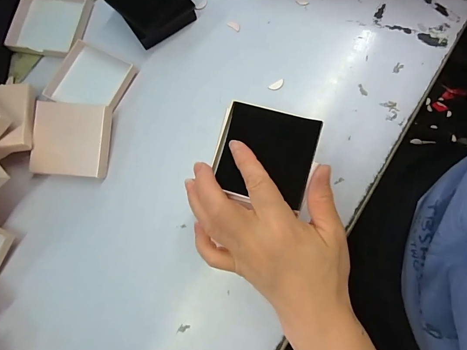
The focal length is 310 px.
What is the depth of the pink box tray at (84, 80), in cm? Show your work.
Opposite edges: (59, 68), (122, 97)
Actual size ≈ 7.8 cm
Size in pixels = √((122 − 59)² + (97 − 68)²) = 69 px
Depth = focal length × actual size ÷ size in pixels = 310 × 7.8 ÷ 69 = 35.0 cm
